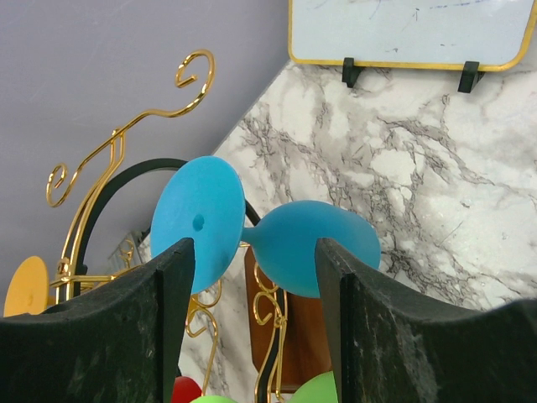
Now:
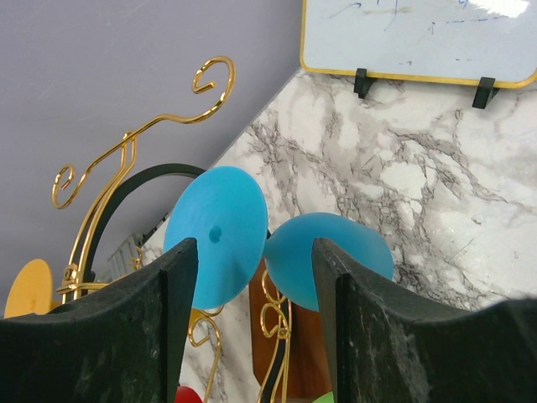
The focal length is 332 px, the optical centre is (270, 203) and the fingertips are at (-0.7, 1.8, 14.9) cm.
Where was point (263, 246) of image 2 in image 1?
[242, 230]
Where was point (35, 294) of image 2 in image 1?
[32, 290]
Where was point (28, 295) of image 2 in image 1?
[26, 291]
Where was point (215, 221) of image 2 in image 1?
[197, 210]
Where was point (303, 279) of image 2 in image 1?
[293, 267]
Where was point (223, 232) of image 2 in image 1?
[206, 220]
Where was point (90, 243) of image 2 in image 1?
[81, 238]
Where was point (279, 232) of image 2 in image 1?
[266, 220]
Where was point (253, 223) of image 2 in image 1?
[234, 210]
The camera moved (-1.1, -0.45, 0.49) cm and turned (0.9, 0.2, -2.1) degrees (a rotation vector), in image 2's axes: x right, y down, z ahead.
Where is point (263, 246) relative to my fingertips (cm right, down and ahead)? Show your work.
Same point in image 1: (242, 230)
Lens distortion: small
Without the rotation = (242, 230) rotated by (-0.9, -0.2, 2.1) degrees = (240, 234)
Shift in x = 240 - 263 = -23 px
Pixels from centre = 240 - 270 = -30 px
Depth = (focal length · move right - pixels from centre · move ahead) / shift = (332 · (-1.1) - (-30) · 0.49) / (-23) = (-365.2 - (-14.7)) / (-23) = -350.5 / (-23) = 15.2 cm
Right of the camera = (x - centre x) · depth / focal length = (263 - 270) · 15.2 / 332 = -0.3 cm
Down from the camera = (y - centre y) · depth / focal length = (246 - 203) · 15.2 / 332 = 2.0 cm
From the fingertips = (right, down, depth) - fingertips = (-0.3, 2.0, 15.2) - (-0.7, 1.8, 14.9) = (0.4, 0.2, 0.3) cm
Would closing now pinch that exact spot? yes
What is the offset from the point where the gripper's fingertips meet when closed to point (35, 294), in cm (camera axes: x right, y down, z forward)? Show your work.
Same point in image 1: (32, 290)
Lens distortion: small
Without the rotation = (32, 290) rotated by (-0.9, -0.2, 2.1) degrees = (26, 287)
Shift in x = 26 - 35 = -9 px, too small to triangulate
Depth ≈ 26.9 cm
Right of the camera ≈ -19.3 cm
Down from the camera ≈ 7.5 cm
From the fingertips = (right, down, depth) - fingertips = (-19.3, 7.5, 26.9) - (-0.7, 1.8, 14.9) = (-18.6, 5.7, 12.0) cm
Would closing now pinch that exact spot? no
